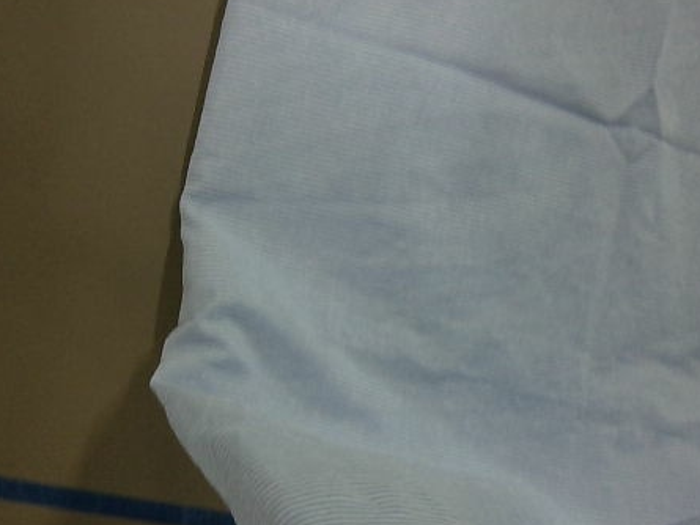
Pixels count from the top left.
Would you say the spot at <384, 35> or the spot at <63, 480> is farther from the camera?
the spot at <384, 35>
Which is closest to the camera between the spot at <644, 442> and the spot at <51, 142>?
the spot at <51, 142>
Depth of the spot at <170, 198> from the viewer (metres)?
approx. 0.345 m
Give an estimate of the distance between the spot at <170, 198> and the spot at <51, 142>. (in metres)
approx. 0.060 m
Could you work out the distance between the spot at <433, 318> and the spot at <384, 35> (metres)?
approx. 0.144 m
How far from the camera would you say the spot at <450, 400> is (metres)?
approx. 0.361 m
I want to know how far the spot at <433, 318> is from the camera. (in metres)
approx. 0.358 m
